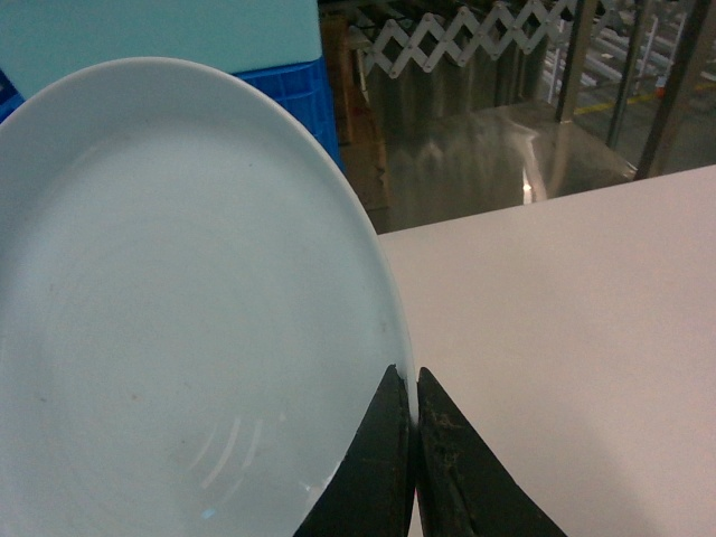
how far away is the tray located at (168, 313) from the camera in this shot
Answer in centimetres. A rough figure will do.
Looks like 13 cm.

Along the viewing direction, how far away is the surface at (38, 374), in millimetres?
It's roughly 144 mm from the lens.

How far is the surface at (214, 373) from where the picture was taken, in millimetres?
Roughly 126 mm.

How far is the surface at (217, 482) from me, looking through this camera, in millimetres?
The camera is 125 mm from the surface at (217, 482).

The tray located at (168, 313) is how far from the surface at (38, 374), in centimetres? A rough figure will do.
Straight line: 5 cm.

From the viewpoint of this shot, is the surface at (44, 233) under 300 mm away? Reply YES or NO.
YES

